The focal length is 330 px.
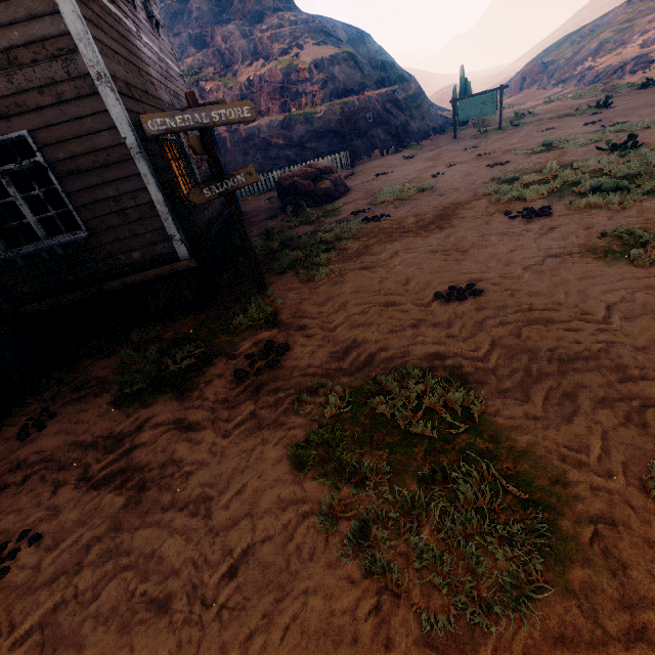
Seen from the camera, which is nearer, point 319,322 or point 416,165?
point 319,322

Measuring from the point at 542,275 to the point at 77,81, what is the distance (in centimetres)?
705

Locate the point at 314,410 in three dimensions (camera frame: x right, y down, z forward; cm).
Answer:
(-13, 86, 336)

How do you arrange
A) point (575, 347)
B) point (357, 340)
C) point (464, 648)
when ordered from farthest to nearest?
point (357, 340) > point (575, 347) > point (464, 648)

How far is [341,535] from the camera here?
2.32m

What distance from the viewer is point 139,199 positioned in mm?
5309

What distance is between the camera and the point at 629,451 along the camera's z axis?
7.76 feet

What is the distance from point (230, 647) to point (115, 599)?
0.97 m

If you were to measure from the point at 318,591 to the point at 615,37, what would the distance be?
51464 mm

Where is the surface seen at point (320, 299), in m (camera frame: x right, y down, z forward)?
(-0.11, -0.47, 5.43)

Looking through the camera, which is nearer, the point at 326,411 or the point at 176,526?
the point at 176,526

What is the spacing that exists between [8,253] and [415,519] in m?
7.01

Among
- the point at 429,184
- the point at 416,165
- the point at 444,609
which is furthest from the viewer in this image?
the point at 416,165

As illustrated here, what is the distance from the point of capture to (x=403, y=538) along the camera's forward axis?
6.88 feet

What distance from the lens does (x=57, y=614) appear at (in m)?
2.28

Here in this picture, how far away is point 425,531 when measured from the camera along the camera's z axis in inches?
86.6

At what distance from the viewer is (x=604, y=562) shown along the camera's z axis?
1.87 m

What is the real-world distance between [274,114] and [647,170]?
23.5 meters

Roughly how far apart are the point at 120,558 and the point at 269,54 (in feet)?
117

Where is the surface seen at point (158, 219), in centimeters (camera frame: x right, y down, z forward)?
(-284, -181, 550)

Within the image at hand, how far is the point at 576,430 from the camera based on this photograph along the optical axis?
8.41ft

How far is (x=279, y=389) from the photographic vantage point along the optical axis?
3.84 m

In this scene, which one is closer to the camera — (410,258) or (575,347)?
(575,347)
